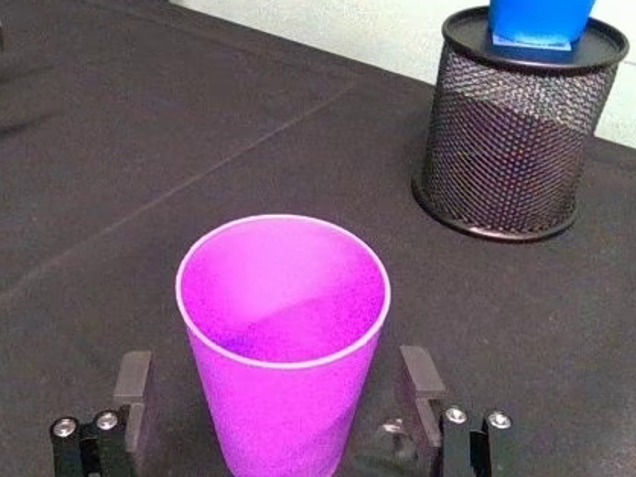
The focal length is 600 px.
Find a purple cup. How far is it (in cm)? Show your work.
Pixel: (285, 296)
Endpoints: (260, 215), (335, 467)
Size in the image = √((335 − 260)² + (467 − 215)²) = 263 px
Physical size ≈ 8.9 cm
Distance = focal length × physical size / size in the image = 600 × 8.9 / 263 = 20.3 cm
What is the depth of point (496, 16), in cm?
29.7
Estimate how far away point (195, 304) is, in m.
0.191
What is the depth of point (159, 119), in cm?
43.9
